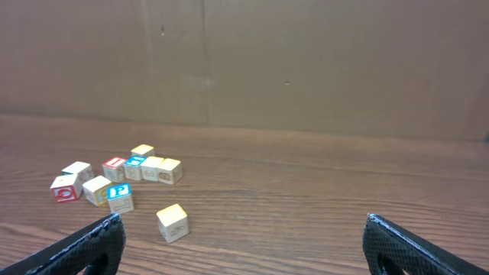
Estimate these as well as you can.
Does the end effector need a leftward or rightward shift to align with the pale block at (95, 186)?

left

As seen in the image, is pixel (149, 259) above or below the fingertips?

below

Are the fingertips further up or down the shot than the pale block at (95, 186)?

down

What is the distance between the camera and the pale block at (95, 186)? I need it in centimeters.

36.6

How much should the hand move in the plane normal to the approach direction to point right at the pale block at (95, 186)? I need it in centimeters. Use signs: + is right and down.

-21.9, 14.9

